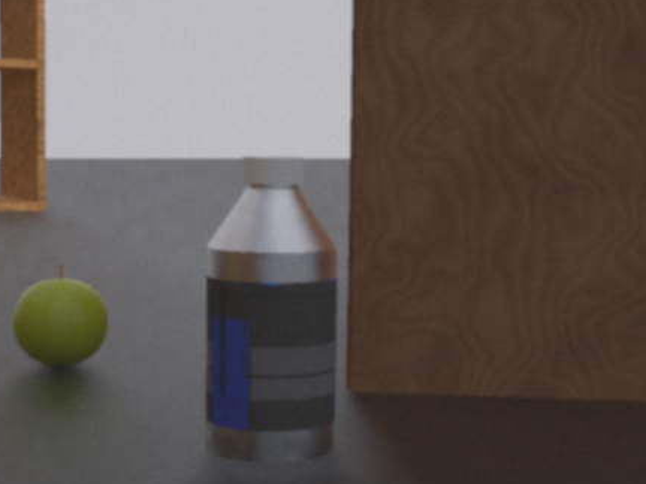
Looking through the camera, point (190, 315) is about one hundred nineteen centimetres away.
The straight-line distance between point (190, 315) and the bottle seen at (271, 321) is fifty-two centimetres.
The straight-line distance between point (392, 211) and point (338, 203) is one hundred ninety-six centimetres.
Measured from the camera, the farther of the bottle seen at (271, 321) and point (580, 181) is point (580, 181).
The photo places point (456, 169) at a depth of eighty-five centimetres.
